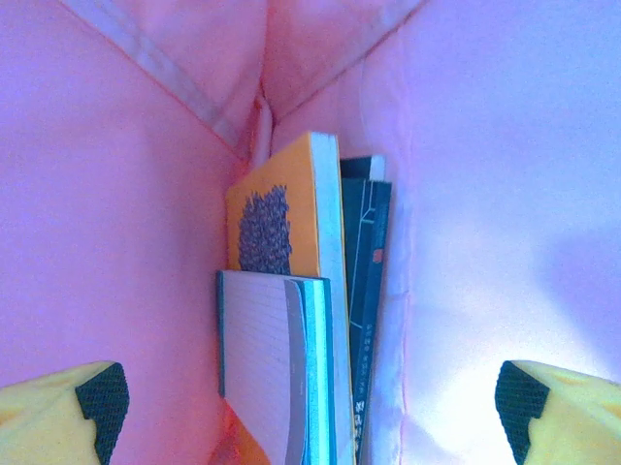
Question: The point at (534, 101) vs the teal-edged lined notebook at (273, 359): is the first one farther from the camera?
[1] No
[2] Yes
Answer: 1

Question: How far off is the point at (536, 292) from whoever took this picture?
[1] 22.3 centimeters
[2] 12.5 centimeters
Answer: 2

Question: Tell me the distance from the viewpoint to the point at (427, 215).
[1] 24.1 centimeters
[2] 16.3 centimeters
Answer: 2

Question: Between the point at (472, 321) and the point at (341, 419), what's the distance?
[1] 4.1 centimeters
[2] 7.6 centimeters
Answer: 2

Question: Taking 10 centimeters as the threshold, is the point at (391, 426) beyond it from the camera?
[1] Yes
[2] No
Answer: 1

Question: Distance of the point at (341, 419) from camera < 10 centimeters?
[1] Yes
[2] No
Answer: 2

